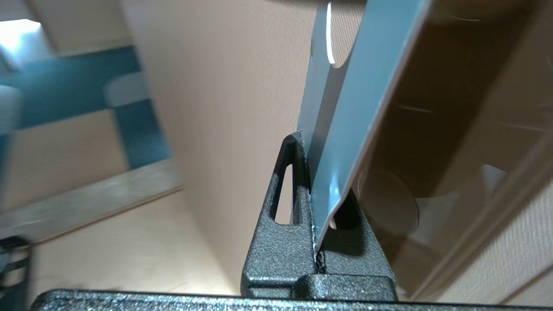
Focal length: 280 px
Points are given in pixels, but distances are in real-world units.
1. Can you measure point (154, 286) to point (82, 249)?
~0.321 metres.
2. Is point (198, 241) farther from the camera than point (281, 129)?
Yes.
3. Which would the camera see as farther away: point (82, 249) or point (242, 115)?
Point (82, 249).
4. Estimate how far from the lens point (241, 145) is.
~0.329 metres.
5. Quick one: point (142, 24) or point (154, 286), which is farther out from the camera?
Point (154, 286).
